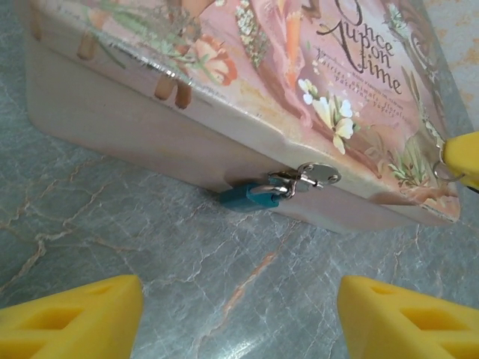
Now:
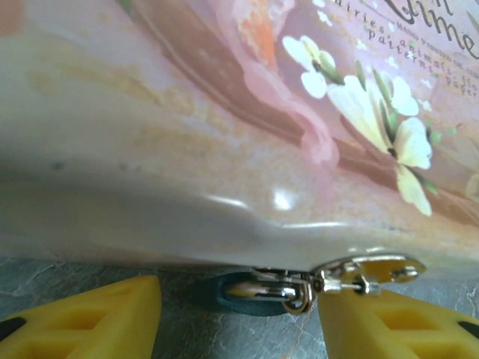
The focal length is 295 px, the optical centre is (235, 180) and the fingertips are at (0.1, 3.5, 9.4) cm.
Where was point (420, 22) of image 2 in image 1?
[367, 72]
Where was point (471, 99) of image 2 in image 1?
[386, 114]
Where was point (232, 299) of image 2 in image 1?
[254, 194]
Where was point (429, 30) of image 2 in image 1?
[371, 76]
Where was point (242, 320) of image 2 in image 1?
[250, 227]
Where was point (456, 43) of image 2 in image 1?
[387, 84]
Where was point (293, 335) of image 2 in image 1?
[277, 244]
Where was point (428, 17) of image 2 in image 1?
[373, 69]
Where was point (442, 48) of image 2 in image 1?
[377, 86]
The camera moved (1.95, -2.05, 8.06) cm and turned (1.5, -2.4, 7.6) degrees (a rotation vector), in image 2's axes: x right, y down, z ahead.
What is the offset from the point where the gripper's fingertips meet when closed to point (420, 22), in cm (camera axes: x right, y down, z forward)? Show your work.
In image 1: (367, 72)
Lens distortion: small
Corrected for the turn = (367, 72) rotated by (-1.5, 2.4, -7.6) degrees = (365, 61)
Shift in x = 365 - 420 = -55 px
Pixels from centre = 365 - 235 = 130 px
Depth = (focal length * move right - pixels from centre * move ahead) / shift = (295 * 1.95 - 130 * 8.06) / (-55) = (575.25 - 1047.8) / (-55) = -472.55 / (-55) = 8.6 cm
Right of the camera = (x - centre x) * depth / focal length = (420 - 235) * 8.6 / 295 = 5.4 cm
Down from the camera = (y - centre y) * depth / focal length = (22 - 180) * 8.6 / 295 = -4.6 cm
Offset = (right, down, depth) - fingertips = (5.4, -4.6, 8.6) - (0.1, 3.5, 9.4) = (5.3, -8.1, -0.8) cm
If I closed now, would that point be between the fingertips? no
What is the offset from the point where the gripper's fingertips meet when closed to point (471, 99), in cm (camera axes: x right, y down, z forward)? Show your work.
In image 1: (386, 114)
Lens distortion: small
Corrected for the turn = (386, 114) rotated by (-1.5, 2.4, -7.6) degrees = (391, 100)
Shift in x = 391 - 471 = -80 px
Pixels from centre = 391 - 235 = 156 px
Depth = (focal length * move right - pixels from centre * move ahead) / shift = (295 * 1.95 - 156 * 8.06) / (-80) = (575.25 - 1257.36) / (-80) = -682.11 / (-80) = 8.5 cm
Right of the camera = (x - centre x) * depth / focal length = (471 - 235) * 8.5 / 295 = 6.8 cm
Down from the camera = (y - centre y) * depth / focal length = (99 - 180) * 8.5 / 295 = -2.3 cm
Offset = (right, down, depth) - fingertips = (6.8, -2.3, 8.5) - (0.1, 3.5, 9.4) = (6.7, -5.8, -0.9) cm
If I closed now, would that point be between the fingertips? no
